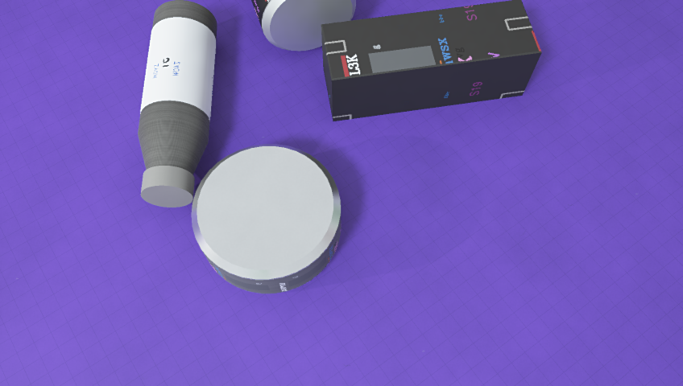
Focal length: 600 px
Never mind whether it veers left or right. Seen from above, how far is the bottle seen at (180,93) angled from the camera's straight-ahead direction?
1 deg
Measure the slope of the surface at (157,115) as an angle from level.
13 deg
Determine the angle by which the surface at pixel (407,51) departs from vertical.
90 deg
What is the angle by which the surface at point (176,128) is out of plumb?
63 deg
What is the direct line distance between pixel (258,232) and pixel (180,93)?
4 inches
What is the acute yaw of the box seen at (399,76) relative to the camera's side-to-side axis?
9 deg
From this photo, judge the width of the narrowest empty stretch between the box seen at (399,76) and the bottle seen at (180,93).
3 inches
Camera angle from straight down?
26 deg
